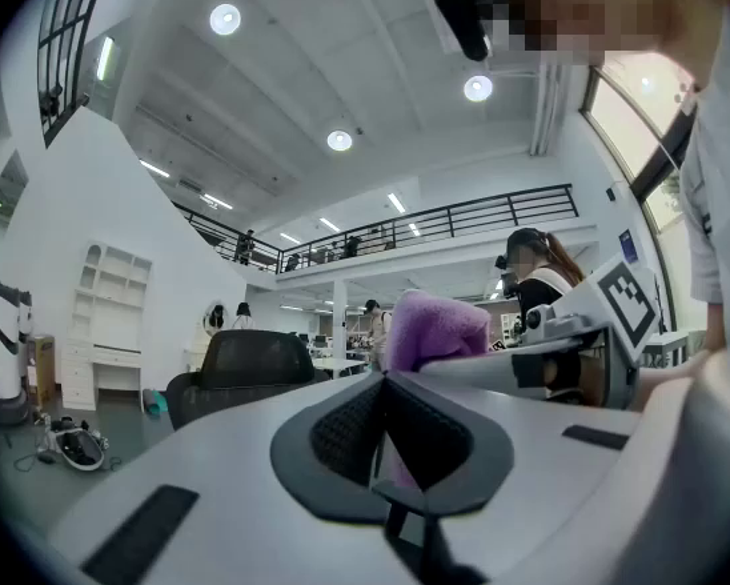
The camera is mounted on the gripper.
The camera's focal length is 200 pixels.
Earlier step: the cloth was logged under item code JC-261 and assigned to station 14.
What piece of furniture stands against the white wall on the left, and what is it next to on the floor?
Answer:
A white shelving unit with a desk stands against the wall, next to a small teal object on the floor.
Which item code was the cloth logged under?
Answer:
The cloth was logged under item code JC-261.
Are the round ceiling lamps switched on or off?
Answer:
Switched on
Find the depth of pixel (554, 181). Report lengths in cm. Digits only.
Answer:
276
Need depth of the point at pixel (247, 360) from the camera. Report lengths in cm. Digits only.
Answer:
53
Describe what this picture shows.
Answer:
A wide-angle view from a gripper above a white surface shows a purple fuzzy cloth, a black chair and several people in a large white room with an upper balcony.
